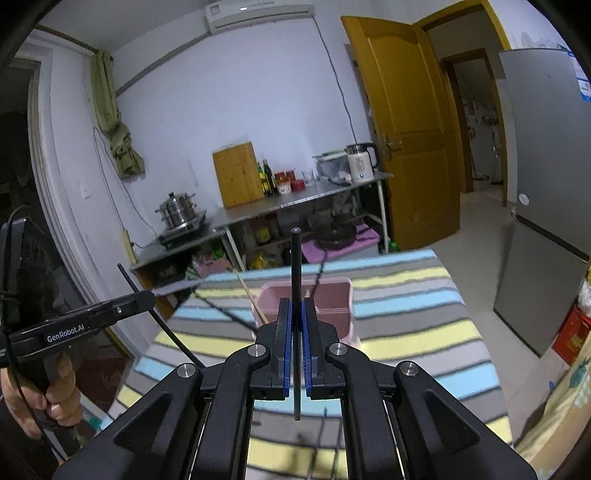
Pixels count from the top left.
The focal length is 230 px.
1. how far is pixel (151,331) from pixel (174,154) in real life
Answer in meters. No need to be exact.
1.32 m
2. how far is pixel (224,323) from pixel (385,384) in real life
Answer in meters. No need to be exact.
0.51 m
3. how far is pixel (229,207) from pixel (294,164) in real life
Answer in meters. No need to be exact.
0.59 m
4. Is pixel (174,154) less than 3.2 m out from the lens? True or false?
true
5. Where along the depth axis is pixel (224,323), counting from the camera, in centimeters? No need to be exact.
51 cm
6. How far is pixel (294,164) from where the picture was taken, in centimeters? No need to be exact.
165 cm
